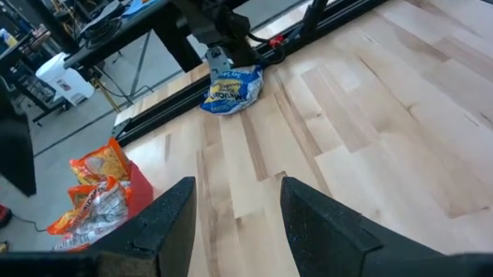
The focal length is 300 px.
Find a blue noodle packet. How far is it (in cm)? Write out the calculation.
Pixel: (237, 86)
Edges: (206, 95), (261, 87)
Span in the image = sqrt((261 - 206)^2 + (95 - 87)^2) = 56 px
True span ≈ 10.7 cm
Depth = focal length * true span / span in the image = 300 * 10.7 / 56 = 57.3 cm
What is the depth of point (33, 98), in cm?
443.4
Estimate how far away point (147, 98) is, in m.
0.847
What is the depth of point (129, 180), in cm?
52.1
